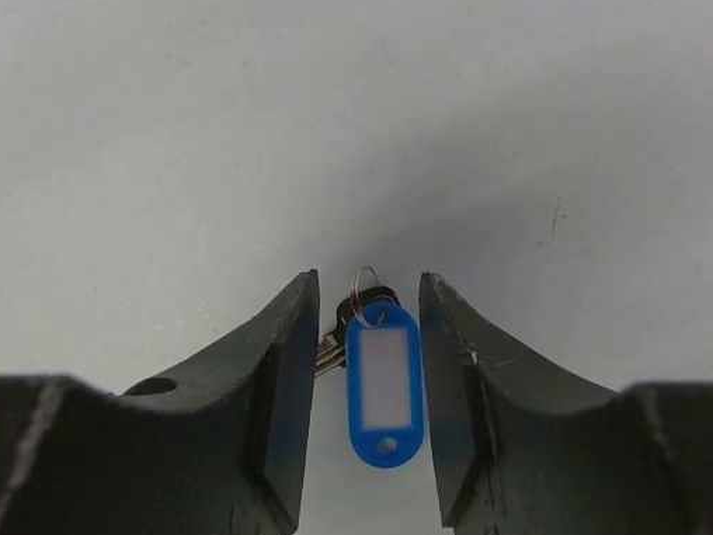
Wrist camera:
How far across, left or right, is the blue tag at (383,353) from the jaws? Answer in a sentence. Measured left/right from the fingertips, the blue tag at (383,353) sits 0.5 cm to the right.
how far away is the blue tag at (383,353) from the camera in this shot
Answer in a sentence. Along the camera's viewing axis, the blue tag at (383,353) is 16.4 cm out.
